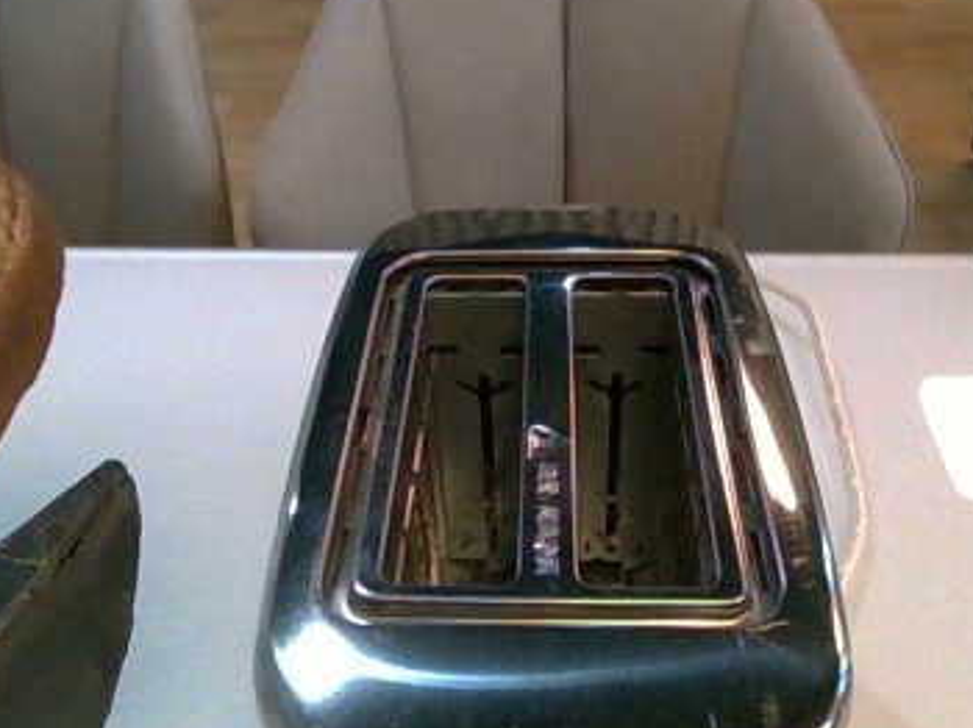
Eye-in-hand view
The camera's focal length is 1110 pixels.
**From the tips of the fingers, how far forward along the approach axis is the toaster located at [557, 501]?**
About 6.2 inches

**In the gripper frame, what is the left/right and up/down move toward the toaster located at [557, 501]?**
Right by 0.3 inches, down by 5.6 inches

